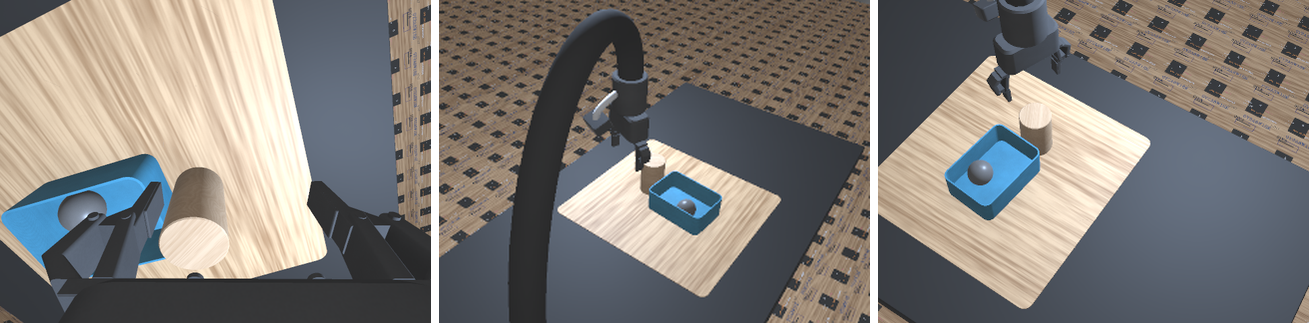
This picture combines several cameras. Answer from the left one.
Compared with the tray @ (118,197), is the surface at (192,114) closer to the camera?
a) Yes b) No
a
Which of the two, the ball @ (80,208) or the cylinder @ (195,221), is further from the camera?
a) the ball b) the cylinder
a
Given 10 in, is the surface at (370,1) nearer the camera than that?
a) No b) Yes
b
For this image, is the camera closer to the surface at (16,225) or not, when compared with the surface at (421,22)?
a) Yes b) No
a
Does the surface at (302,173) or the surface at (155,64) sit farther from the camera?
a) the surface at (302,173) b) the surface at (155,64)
a
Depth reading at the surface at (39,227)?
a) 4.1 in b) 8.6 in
b
